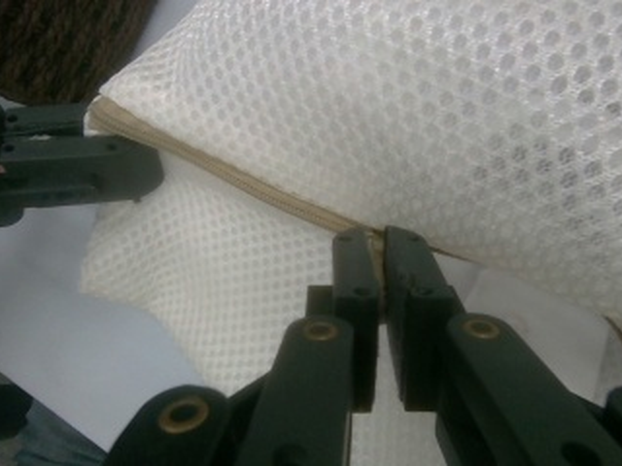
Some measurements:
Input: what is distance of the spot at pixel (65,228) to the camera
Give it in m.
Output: 0.240 m
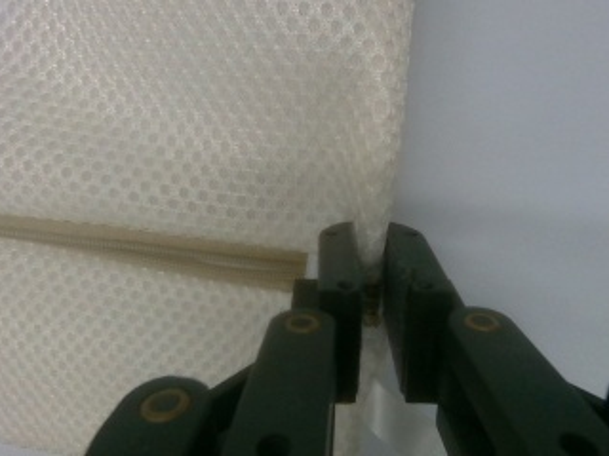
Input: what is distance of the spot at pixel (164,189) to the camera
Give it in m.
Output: 0.120 m
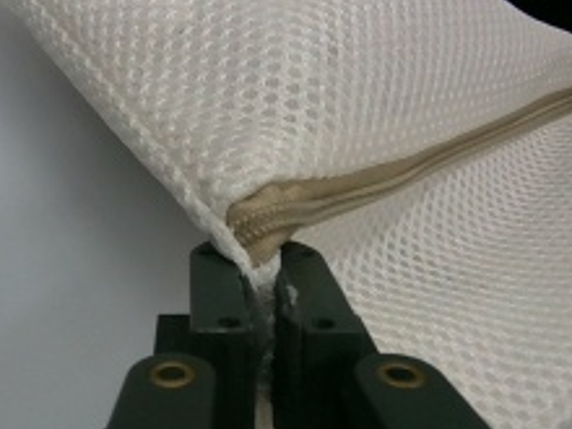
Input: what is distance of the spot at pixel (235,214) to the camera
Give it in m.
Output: 0.111 m
